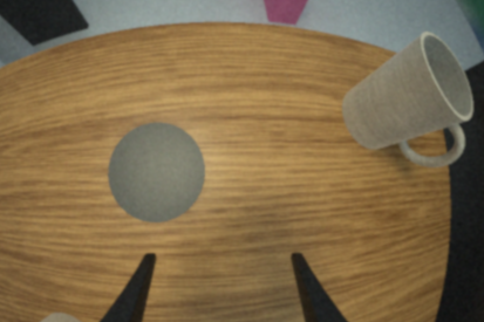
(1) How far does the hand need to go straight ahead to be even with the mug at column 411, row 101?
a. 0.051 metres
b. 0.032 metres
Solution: a
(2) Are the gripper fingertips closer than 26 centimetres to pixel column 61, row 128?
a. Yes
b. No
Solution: a
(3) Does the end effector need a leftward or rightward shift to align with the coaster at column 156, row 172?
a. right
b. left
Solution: b
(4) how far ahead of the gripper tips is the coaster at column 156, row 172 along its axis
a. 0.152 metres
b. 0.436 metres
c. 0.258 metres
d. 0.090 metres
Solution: d
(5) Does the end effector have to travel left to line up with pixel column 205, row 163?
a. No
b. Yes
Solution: b
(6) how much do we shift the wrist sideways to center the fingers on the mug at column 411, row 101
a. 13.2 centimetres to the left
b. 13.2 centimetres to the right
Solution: b
